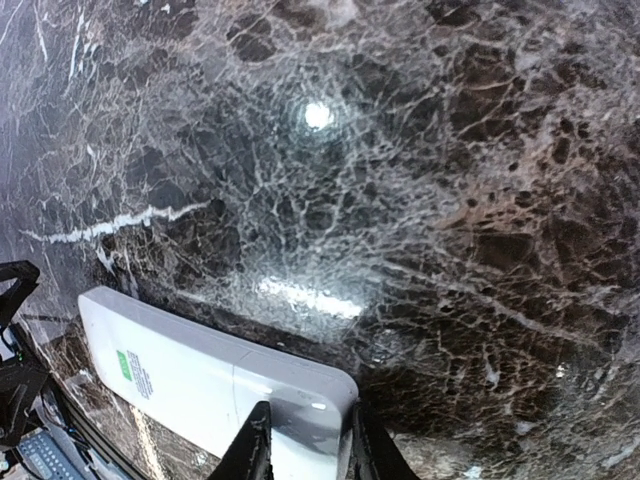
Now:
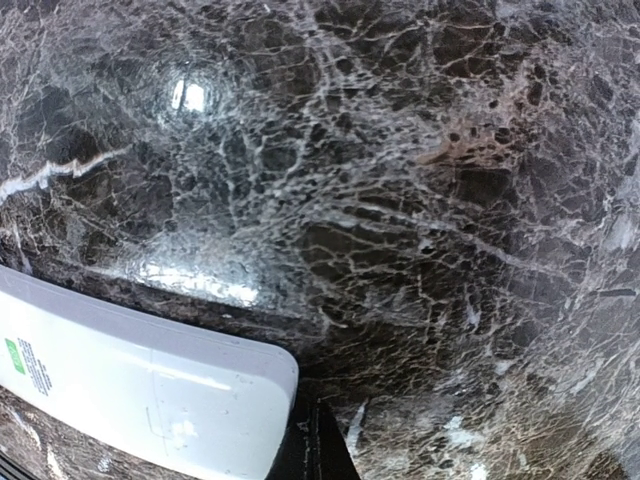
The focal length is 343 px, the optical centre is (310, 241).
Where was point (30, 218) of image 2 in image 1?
[137, 247]
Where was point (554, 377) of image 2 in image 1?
[582, 447]
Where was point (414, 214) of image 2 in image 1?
[433, 275]
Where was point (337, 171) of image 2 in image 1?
[365, 234]
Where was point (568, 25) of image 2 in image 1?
[601, 65]
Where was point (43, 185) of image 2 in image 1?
[147, 223]
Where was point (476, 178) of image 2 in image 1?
[495, 243]
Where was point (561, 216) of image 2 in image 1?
[592, 282]
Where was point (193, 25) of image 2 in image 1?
[248, 103]
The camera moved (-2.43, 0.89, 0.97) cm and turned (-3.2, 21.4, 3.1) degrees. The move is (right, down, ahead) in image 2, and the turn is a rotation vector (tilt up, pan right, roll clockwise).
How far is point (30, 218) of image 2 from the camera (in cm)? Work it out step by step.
Match in image 1: (137, 247)
Lens distortion: too large to triangulate
Depth by eye: about 8.9 cm
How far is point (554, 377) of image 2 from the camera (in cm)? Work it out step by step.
Match in image 1: (582, 447)
Lens distortion: too large to triangulate
Depth by eye: about 8.3 cm
